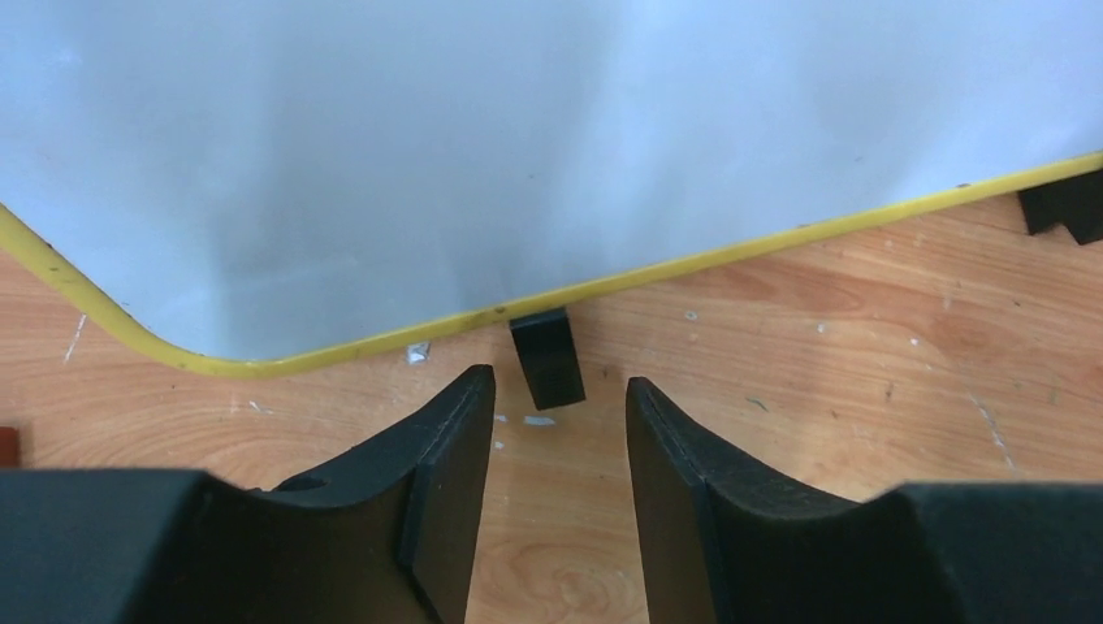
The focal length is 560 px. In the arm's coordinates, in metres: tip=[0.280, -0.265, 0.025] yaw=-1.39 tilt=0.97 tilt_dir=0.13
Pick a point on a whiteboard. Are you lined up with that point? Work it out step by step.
Whiteboard: at (319, 174)
Where the gripper would land if it went straight down: (558, 387)
Error right in the picture ≈ -0.045 m
Error up in the picture ≈ 0.037 m
Picture right, in the arm's axes = (cos(yaw), sin(yaw)) = (cos(-1.39), sin(-1.39)) = (0.180, -0.984)
Picture up, in the arm's axes = (-sin(yaw), cos(yaw)) = (0.984, 0.180)
Move = error right * picture right + error up * picture up = -0.045 * (0.180, -0.984) + 0.037 * (0.984, 0.180) = (0.028, 0.051) m
Goal = tip + move = (0.280, -0.265) + (0.028, 0.051) = (0.308, -0.214) m
Distance to move = sqrt(0.028^2 + 0.051^2) = 0.058 m
Lined up (within 0.02 m)? 0.058 >= 0.02, so no
